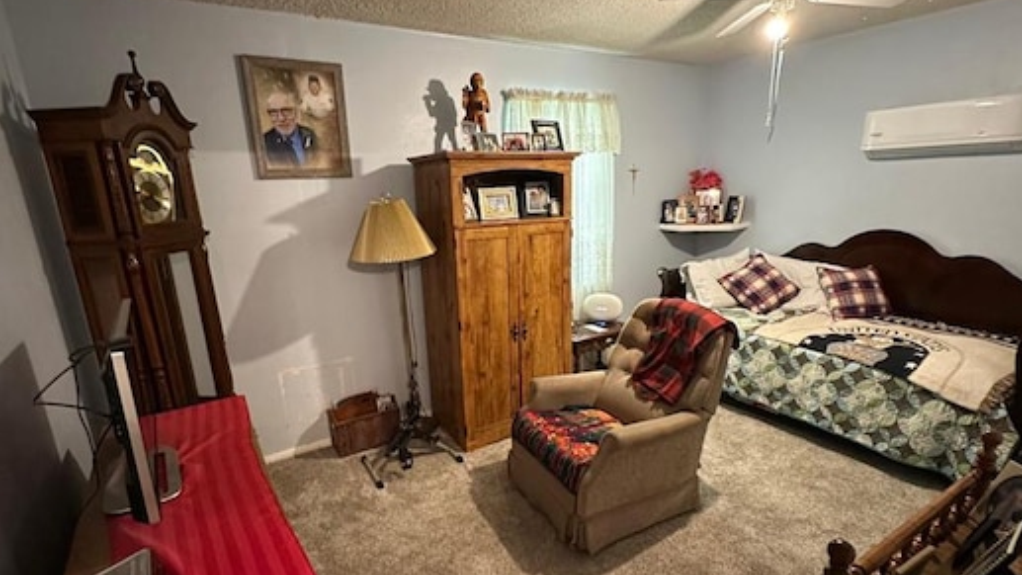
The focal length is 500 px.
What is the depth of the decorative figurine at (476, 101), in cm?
281.2
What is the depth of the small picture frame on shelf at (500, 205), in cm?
288.1
